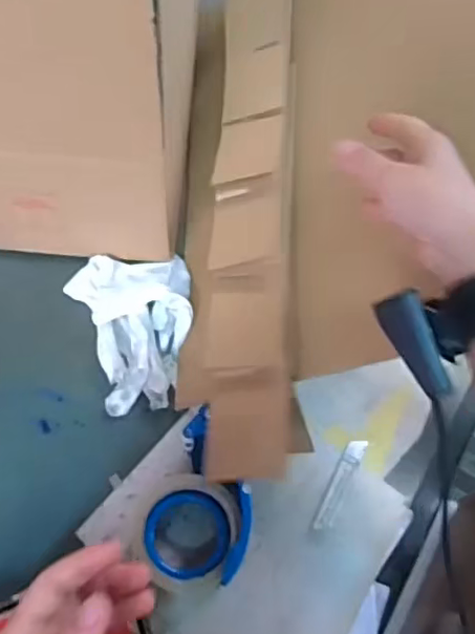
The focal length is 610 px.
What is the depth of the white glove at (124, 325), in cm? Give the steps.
Opposite edges: (117, 259), (117, 418)
Real size: about 16.6 cm
Size in pixels = 418 - 259 = 159 px
Distance = focal length * real size / size in pixels = 610 * 16.6 / 159 = 63.7 cm
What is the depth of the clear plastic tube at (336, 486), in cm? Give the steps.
Opposite edges: (360, 440), (315, 531)
Real size: about 10.1 cm
Size in pixels = sqrt((360 - 315)^2 + (531 - 440)^2) = 102 px
Distance = focal length * real size / size in pixels = 610 * 10.1 / 102 = 60.4 cm
